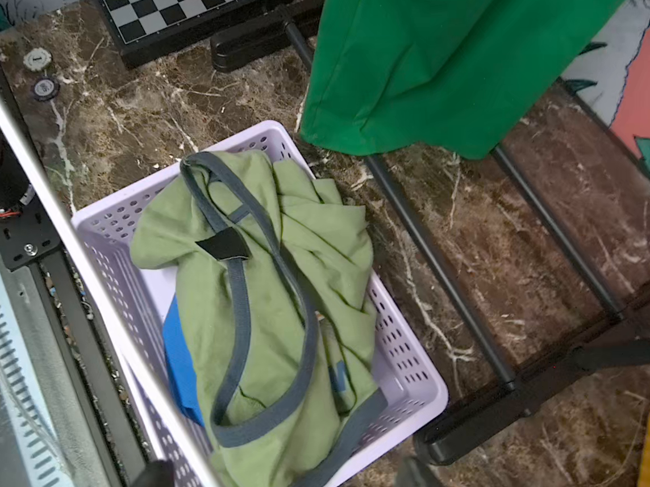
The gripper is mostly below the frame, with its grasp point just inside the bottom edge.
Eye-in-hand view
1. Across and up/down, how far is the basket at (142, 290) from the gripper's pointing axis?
16.9 cm to the left and 15.0 cm down
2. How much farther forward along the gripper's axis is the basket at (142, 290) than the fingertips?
about 33.4 cm
